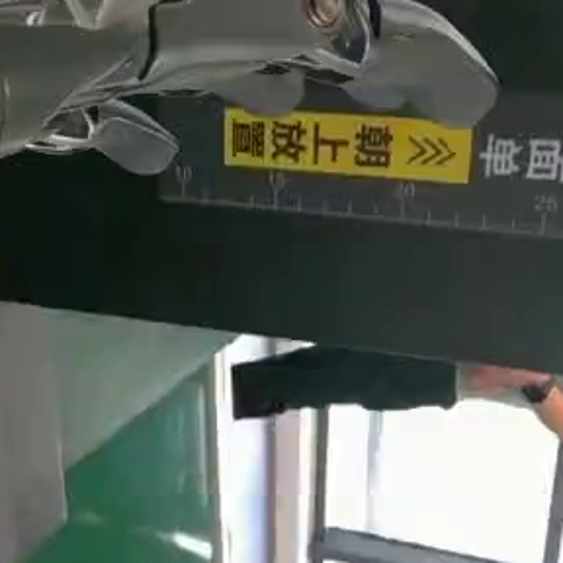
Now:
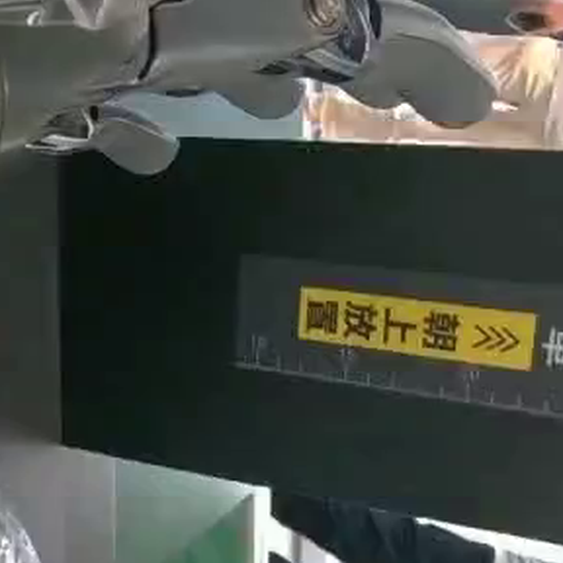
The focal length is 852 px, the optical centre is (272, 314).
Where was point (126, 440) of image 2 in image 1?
[52, 290]
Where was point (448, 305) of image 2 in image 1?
[380, 118]
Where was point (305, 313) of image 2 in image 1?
[231, 137]
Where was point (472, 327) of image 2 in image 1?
[405, 140]
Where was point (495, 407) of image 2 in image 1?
[431, 225]
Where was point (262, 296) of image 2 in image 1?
[186, 122]
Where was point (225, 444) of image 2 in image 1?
[157, 286]
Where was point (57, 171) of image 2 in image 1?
out of view
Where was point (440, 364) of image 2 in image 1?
[374, 182]
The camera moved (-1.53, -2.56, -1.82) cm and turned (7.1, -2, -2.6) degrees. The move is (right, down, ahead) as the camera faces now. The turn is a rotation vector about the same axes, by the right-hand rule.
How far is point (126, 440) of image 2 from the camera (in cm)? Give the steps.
Match in image 1: (52, 290)
Lens distortion: small
Without the rotation = (52, 290) rotated by (-7.1, 2, 2.6) degrees = (82, 386)
Disparity in y = 386 - 440 = -54 px
Pixels from centre = 386 - 314 = 72 px
Depth = (focal length * move down - pixels from centre * move ahead) / disparity = (852 * (-2.56) - 72 * (-1.82)) / (-54) = (-2181.12 - (-131.04)) / (-54) = -2050.08 / (-54) = 38.0 cm
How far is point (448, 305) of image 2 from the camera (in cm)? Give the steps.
Match in image 1: (380, 118)
Lens distortion: small
Without the rotation = (380, 118) rotated by (-7.1, 2, 2.6) degrees = (414, 232)
Disparity in y = 232 - 305 = -73 px
Pixels from centre = 232 - 314 = -82 px
Depth = (focal length * move down - pixels from centre * move ahead) / disparity = (852 * (-2.56) - (-82) * (-1.82)) / (-73) = (-2181.12 - 149.24) / (-73) = -2330.36 / (-73) = 31.9 cm
